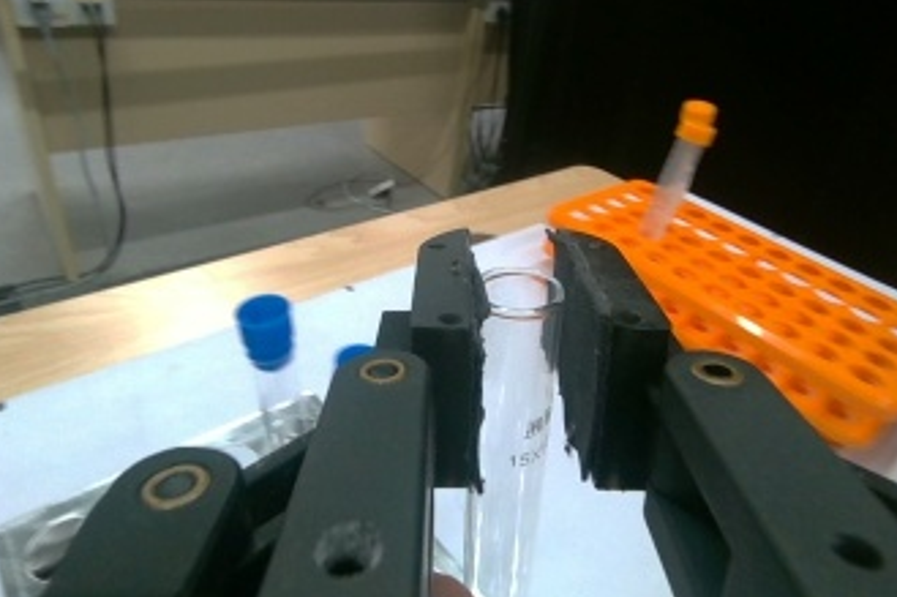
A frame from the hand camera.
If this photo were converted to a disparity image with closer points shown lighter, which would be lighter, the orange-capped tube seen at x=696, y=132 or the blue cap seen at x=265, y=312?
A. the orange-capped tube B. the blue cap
B.
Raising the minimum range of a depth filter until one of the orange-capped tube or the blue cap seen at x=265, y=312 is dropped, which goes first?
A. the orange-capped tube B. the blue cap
B.
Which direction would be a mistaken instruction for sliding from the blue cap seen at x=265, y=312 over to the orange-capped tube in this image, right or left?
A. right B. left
B.
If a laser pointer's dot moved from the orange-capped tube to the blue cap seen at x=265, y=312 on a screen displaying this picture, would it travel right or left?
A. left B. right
A.
